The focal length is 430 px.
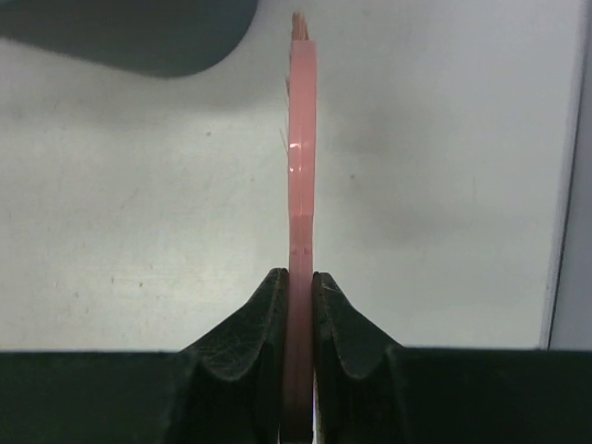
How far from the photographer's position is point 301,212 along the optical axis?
0.461 ft

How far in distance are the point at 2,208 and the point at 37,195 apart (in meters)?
0.035

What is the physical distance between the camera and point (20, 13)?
13.4cm

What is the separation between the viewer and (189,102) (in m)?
0.370

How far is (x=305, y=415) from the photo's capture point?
0.104 m

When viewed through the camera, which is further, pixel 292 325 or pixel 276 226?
pixel 276 226

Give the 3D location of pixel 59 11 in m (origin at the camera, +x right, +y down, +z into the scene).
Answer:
(-0.079, -0.070, 0.146)

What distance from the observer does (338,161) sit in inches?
14.74

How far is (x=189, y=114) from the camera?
0.371 meters

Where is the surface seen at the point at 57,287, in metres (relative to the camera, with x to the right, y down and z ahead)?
(-0.220, 0.060, 0.401)

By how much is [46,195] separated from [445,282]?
36.6 cm

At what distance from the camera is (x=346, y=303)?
10.9cm

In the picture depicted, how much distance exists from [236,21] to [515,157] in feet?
0.846

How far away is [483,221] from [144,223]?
0.302m

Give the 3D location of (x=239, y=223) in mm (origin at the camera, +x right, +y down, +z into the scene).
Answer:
(-50, 2, 386)

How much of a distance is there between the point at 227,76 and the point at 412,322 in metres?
0.274

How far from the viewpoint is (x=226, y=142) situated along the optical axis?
375mm

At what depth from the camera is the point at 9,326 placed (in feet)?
1.341

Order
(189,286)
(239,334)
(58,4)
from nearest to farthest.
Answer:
(239,334) → (58,4) → (189,286)

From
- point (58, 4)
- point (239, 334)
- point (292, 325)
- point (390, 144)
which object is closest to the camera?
point (239, 334)

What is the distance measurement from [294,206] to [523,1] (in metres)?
0.329

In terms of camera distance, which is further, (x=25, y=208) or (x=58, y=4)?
(x=25, y=208)

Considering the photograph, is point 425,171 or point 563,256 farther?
point 563,256
